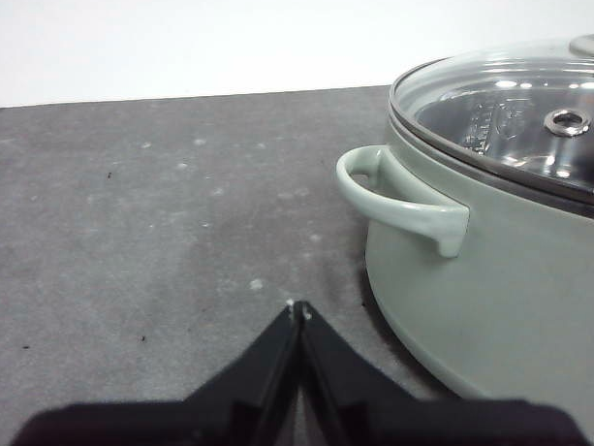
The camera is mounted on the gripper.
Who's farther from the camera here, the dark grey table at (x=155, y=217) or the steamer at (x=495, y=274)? the dark grey table
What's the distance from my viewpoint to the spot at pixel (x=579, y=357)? 16.6 centimetres
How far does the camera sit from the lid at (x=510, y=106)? 32.4 centimetres
